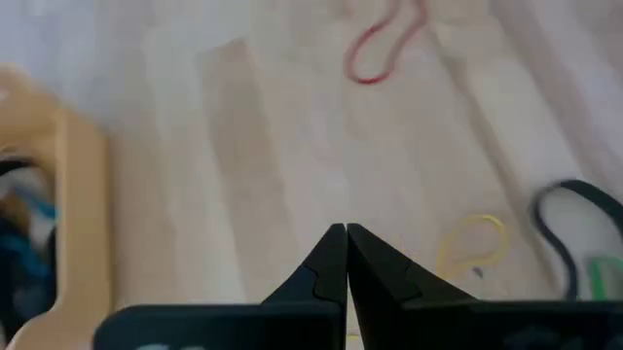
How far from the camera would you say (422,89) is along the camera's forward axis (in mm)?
226

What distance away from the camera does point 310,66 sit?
9.86 inches

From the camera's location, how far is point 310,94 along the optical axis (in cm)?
24.4

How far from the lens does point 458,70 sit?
0.737 ft

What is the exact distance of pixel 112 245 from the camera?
0.819ft

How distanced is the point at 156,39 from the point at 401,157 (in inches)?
9.79

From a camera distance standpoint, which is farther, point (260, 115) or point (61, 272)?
point (260, 115)

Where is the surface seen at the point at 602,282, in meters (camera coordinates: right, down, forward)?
(0.163, 0.059, 0.177)

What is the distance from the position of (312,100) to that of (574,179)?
0.180m

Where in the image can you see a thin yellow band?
(471,242)

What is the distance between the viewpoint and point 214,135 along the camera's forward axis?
0.254 m

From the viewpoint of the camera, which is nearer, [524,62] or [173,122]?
[524,62]

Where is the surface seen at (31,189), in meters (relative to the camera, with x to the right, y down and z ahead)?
(-0.227, 0.009, 0.251)

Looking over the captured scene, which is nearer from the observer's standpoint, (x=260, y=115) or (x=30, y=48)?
(x=260, y=115)

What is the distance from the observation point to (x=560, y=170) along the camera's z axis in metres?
0.195

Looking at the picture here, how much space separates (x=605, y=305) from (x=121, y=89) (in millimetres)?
340

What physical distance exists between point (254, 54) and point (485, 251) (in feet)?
0.744

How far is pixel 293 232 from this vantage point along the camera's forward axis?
0.222 m
